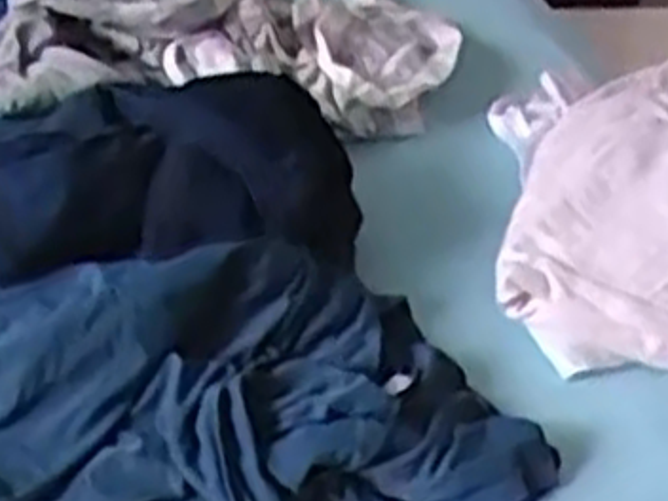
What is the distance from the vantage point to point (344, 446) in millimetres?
619

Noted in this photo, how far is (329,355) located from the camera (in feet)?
2.261

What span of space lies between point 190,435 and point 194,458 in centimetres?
1.1

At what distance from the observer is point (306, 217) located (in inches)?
28.17

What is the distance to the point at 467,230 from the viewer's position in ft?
2.777

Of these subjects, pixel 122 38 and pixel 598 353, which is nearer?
pixel 598 353

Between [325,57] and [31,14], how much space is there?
0.191m

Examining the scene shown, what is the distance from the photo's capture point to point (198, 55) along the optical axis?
0.876m

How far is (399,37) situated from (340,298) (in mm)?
326

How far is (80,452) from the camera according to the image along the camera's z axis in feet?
2.015

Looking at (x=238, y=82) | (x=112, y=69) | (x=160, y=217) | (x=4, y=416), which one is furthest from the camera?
(x=112, y=69)

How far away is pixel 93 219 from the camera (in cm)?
69.0

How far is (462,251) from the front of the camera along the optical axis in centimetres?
82.5

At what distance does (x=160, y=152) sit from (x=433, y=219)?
0.211 m

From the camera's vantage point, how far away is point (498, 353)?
0.740m

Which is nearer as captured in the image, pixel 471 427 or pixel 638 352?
pixel 471 427

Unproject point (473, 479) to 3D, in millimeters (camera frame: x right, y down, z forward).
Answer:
(64, 105, 639)

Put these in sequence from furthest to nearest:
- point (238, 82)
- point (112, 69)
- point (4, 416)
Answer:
point (112, 69), point (238, 82), point (4, 416)

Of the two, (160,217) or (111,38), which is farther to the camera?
(111,38)

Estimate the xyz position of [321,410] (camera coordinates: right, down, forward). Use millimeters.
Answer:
(-6, 72, 625)

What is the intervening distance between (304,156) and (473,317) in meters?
0.129

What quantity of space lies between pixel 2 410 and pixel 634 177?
0.375 meters

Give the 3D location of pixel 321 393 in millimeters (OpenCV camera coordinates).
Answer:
(-6, 65, 632)
